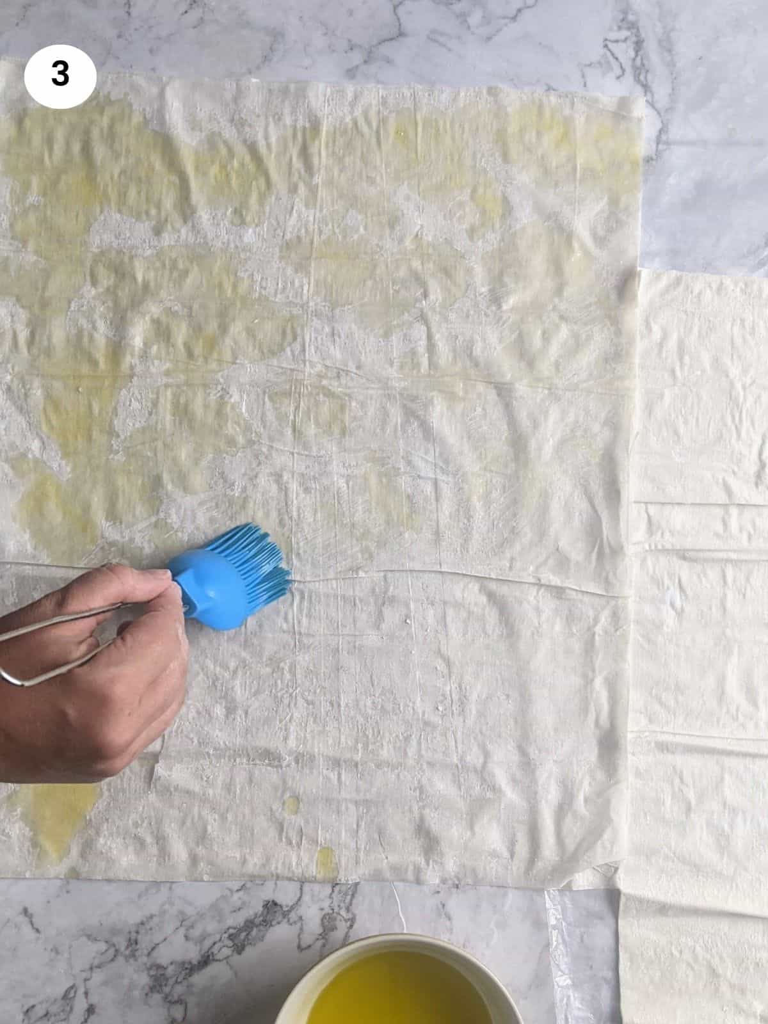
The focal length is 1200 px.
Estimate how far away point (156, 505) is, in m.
0.73
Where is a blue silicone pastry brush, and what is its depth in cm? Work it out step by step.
Location: (230, 576)
Endpoints: (184, 598), (281, 554)
Apparent size = √((281 - 184)² + (598 - 554)²) = 107 px
Actual size ≈ 6.3 cm
Depth = focal length · actual size / apparent size = 1200 · 6.3 / 107 = 70.7 cm
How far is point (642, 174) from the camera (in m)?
0.76
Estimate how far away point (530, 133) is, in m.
0.75
